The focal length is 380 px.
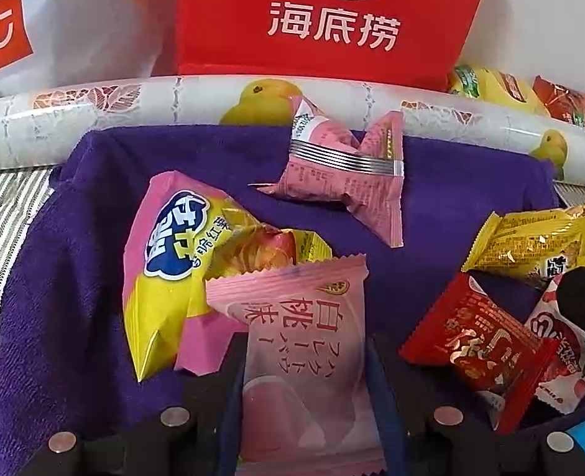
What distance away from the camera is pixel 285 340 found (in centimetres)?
10.7

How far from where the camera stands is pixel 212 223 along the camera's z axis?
136mm

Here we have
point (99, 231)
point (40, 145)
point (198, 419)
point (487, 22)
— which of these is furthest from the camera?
point (487, 22)

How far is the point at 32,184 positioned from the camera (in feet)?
0.747

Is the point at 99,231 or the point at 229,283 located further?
the point at 99,231

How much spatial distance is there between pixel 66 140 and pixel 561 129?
400 millimetres

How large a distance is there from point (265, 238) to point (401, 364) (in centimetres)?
8.1

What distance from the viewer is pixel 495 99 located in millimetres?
326

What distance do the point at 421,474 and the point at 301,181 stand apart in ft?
0.545

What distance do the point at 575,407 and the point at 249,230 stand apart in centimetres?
18.4

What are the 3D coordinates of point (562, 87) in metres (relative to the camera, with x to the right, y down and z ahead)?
(0.342, -0.196, 0.370)

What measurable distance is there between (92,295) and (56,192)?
54 millimetres

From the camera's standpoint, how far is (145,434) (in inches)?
2.64

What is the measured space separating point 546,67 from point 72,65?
0.531m

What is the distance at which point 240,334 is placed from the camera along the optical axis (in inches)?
4.26

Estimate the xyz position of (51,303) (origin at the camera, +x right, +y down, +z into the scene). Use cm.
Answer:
(-10.1, 2.7, 13.5)

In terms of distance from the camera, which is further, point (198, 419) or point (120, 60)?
point (120, 60)

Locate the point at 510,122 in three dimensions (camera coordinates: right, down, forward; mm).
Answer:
(175, -95, 262)

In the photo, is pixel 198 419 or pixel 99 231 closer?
pixel 198 419

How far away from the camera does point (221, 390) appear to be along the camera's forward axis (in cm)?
8.7

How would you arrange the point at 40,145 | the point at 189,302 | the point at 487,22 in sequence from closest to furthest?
the point at 189,302
the point at 40,145
the point at 487,22

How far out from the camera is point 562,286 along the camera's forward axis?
0.355 feet

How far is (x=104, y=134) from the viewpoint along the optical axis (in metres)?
0.206
